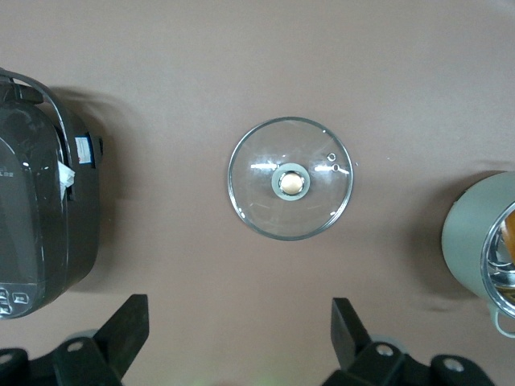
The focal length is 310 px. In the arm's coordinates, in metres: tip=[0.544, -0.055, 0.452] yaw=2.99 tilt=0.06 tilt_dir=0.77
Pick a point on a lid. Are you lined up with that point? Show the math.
Lid: at (290, 166)
Going straight down, the gripper lands at: (264, 195)
Gap right in the image ~ 0.051 m
Gap up in the image ~ 0.058 m
Image right, in the arm's axes = (cos(yaw), sin(yaw)) = (cos(2.99), sin(2.99)) = (-0.989, 0.151)
Image up, in the arm's axes = (-sin(yaw), cos(yaw)) = (-0.151, -0.989)
Move = gap right * image right + gap up * image up = 0.051 * (-0.989, 0.151) + 0.058 * (-0.151, -0.989) = (-0.059, -0.050) m
Goal = tip + move = (0.544, -0.055) + (-0.059, -0.050) = (0.485, -0.105) m
Length of the move = sqrt((-0.059)**2 + (-0.050)**2) = 0.077 m
Lined up (within 0.02 m)? 0.077 >= 0.02, so no
